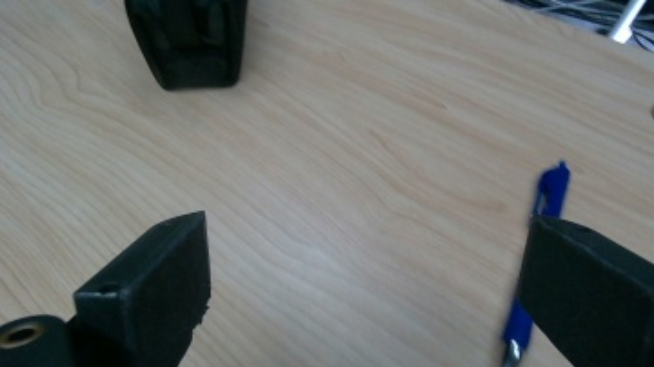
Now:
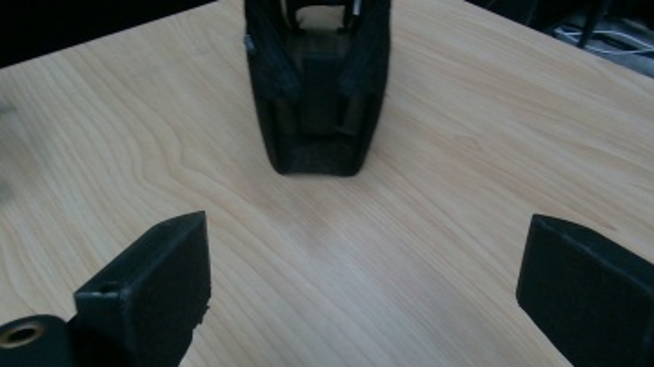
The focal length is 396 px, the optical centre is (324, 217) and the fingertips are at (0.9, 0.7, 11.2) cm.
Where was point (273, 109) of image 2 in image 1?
[142, 24]
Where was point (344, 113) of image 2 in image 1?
[207, 25]
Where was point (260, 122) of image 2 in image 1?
[139, 43]
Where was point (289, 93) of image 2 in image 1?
[154, 8]
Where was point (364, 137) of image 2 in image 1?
[232, 48]
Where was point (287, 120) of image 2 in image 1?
[158, 35]
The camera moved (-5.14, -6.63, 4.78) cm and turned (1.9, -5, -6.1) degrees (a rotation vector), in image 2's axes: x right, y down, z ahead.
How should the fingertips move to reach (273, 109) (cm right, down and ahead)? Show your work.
Same point in image 1: (142, 24)
Lens distortion: small
Corrected for the turn = (142, 24) rotated by (-1.9, 5, 6.1) degrees = (204, 30)
Shift in y = 30 - 109 = -79 px
Pixels from centre = 30 - 217 = -187 px
Depth = (focal length × move down - pixels from centre × move ahead) / shift = (396 × (-6.63) - (-187) × 4.78) / (-79) = (-2625.48 - (-893.86)) / (-79) = -1731.62 / (-79) = 21.9 cm
Right of the camera = (x - centre x) × depth / focal length = (273 - 324) × 21.9 / 396 = -2.8 cm
Down from the camera = (y - centre y) × depth / focal length = (109 - 217) × 21.9 / 396 = -6.0 cm
From the fingertips = (right, down, depth) - fingertips = (-2.8, -6.0, 21.9) - (0.9, 0.7, 11.2) = (-3.7, -6.7, 10.7) cm
Would the fingertips close on that exact spot? no
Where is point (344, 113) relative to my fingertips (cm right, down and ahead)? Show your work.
Same point in image 1: (207, 25)
Lens distortion: small
Corrected for the turn = (207, 25) rotated by (-1.9, 5, 6.1) degrees = (265, 35)
Shift in x = 265 - 344 = -79 px
Pixels from centre = 265 - 324 = -59 px
Depth = (focal length × move right - pixels from centre × move ahead) / shift = (396 × (-5.14) - (-59) × 4.78) / (-79) = (-2035.44 - (-282.02)) / (-79) = -1753.42 / (-79) = 22.2 cm
Right of the camera = (x - centre x) × depth / focal length = (344 - 324) × 22.2 / 396 = 1.1 cm
Down from the camera = (y - centre y) × depth / focal length = (113 - 217) × 22.2 / 396 = -5.8 cm
From the fingertips = (right, down, depth) - fingertips = (1.1, -5.8, 22.2) - (0.9, 0.7, 11.2) = (0.2, -6.5, 11.0) cm
Would the fingertips close on that exact spot? no
